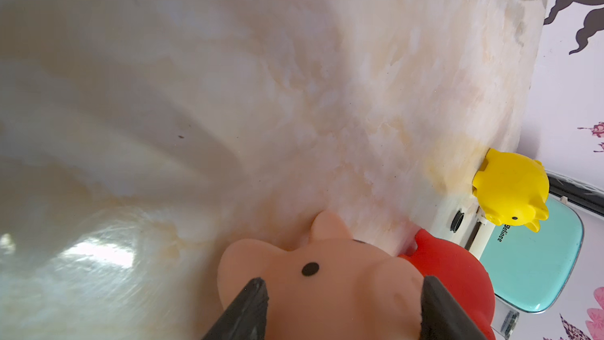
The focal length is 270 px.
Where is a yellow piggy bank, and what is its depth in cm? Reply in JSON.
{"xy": [511, 177], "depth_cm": 43.1}
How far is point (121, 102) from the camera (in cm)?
7.7
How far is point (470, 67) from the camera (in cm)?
26.9
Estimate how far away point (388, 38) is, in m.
0.156
